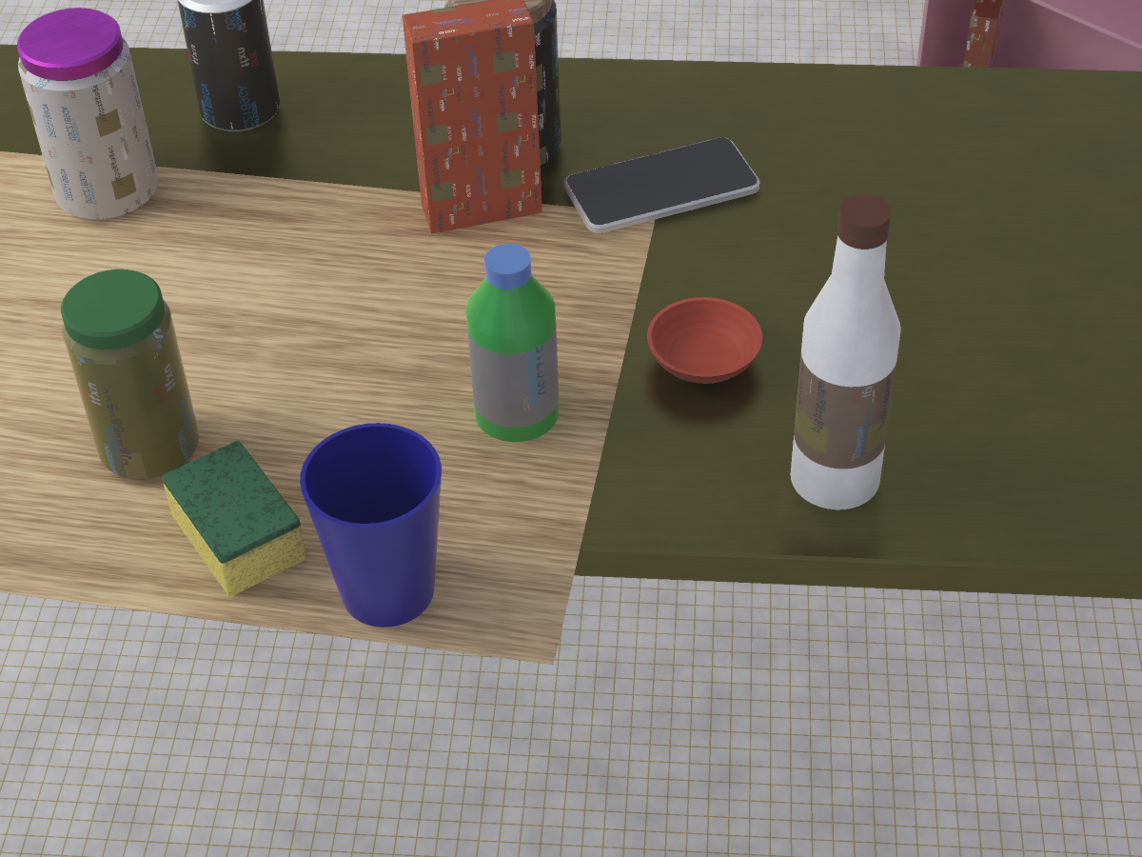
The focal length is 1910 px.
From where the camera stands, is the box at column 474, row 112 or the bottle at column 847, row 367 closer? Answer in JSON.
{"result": "bottle"}
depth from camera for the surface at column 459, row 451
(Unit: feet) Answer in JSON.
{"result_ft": 4.3}
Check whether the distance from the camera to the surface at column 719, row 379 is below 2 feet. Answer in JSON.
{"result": false}
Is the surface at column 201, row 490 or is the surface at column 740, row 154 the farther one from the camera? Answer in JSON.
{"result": "surface at column 740, row 154"}
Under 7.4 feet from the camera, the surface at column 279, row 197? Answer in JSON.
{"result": true}
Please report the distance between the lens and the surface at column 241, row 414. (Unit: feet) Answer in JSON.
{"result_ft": 4.4}
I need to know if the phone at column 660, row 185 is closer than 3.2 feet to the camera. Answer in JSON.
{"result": false}
